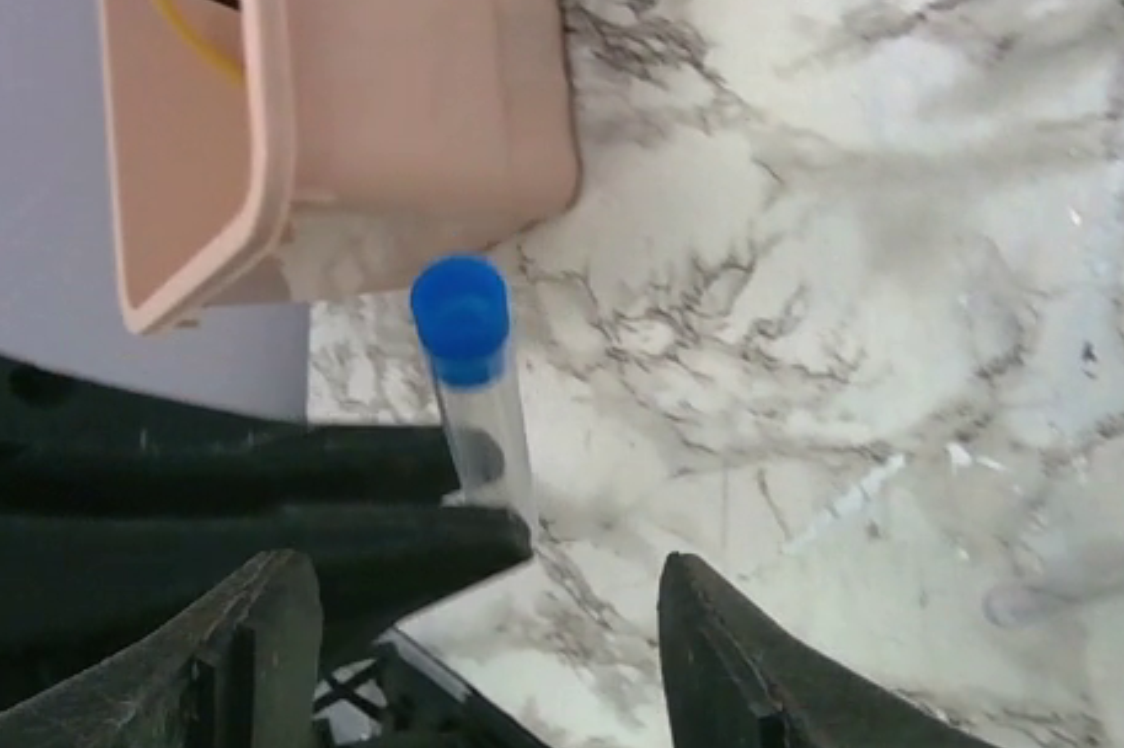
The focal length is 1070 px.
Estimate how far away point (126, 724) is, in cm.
8.5
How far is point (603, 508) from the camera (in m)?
0.440
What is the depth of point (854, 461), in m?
0.331
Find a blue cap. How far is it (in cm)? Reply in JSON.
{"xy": [461, 291], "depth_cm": 14.0}
